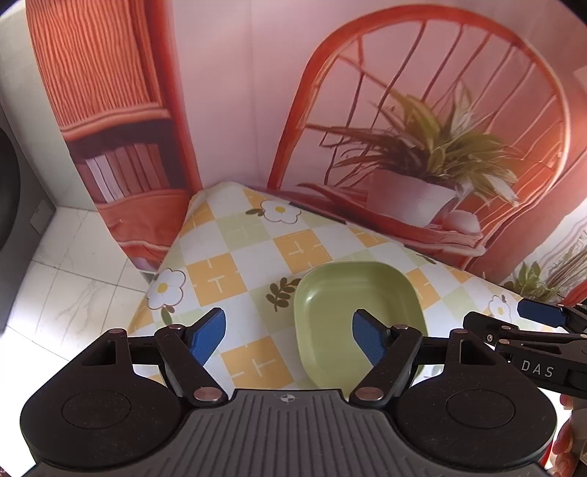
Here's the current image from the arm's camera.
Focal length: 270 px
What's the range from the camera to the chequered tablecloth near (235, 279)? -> Around 30.6 cm.
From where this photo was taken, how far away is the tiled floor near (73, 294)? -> 75.0 cm from the camera.
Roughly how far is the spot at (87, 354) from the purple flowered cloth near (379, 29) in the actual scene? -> I don't see a purple flowered cloth.
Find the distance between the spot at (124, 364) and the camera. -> Somewhere near 6.5 cm.
